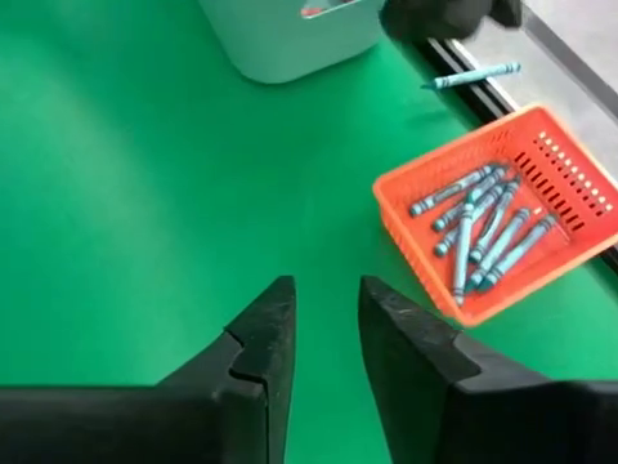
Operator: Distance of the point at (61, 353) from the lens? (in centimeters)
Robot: Approximately 29.7 centimeters
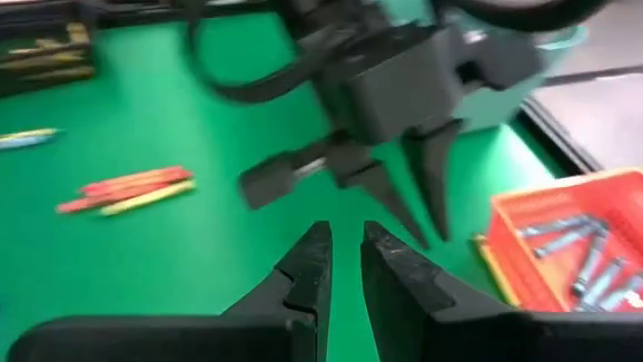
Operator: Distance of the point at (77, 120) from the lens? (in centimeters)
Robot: Approximately 40.1 centimeters
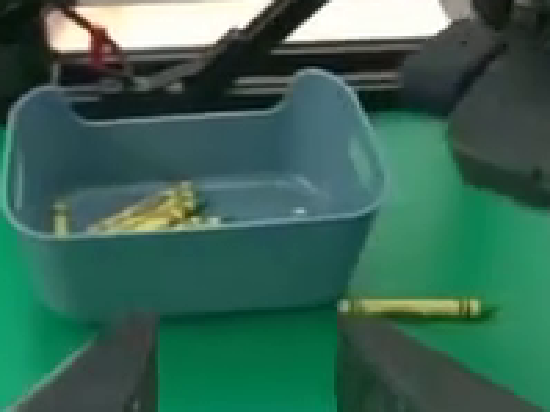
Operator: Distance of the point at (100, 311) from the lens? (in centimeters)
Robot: Approximately 48.7 centimeters
